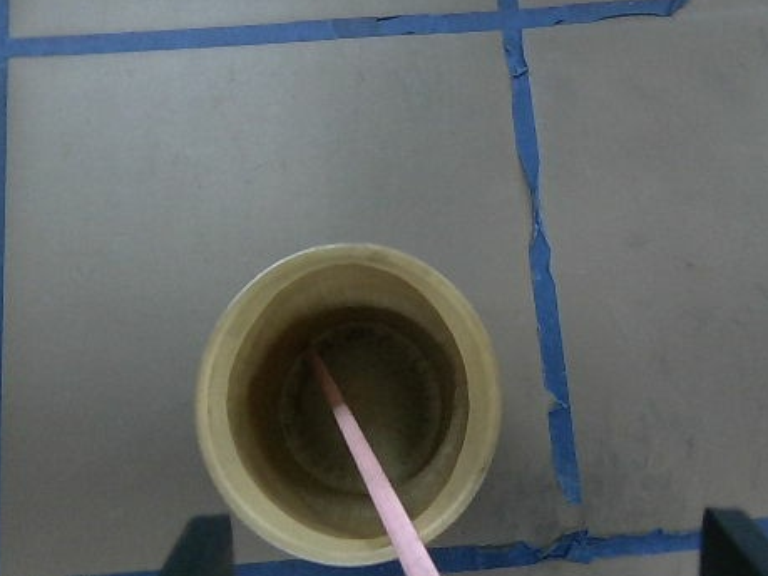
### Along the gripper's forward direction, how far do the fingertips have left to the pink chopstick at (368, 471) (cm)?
6.3

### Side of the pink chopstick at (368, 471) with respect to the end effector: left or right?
left

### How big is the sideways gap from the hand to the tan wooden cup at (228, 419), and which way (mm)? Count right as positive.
-61

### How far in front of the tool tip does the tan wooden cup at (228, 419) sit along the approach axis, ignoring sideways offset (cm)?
5.5

